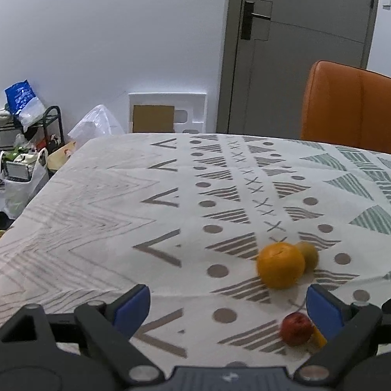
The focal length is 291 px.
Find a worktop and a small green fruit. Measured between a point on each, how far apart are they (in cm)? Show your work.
Worktop: pixel (108, 209), depth ~ 30.0 cm
Small green fruit: pixel (308, 256), depth ~ 24.9 cm
Gap in the image plane ~ 20.7 cm
Depth gap = 30.0 - 24.9 = 5.1 cm
Straight-line distance = sqrt(gap in the image plane**2 + depth gap**2) = sqrt(20.7**2 + 5.1**2) = 21.3 cm
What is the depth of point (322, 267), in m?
0.26
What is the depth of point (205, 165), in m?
0.40
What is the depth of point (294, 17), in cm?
132.6
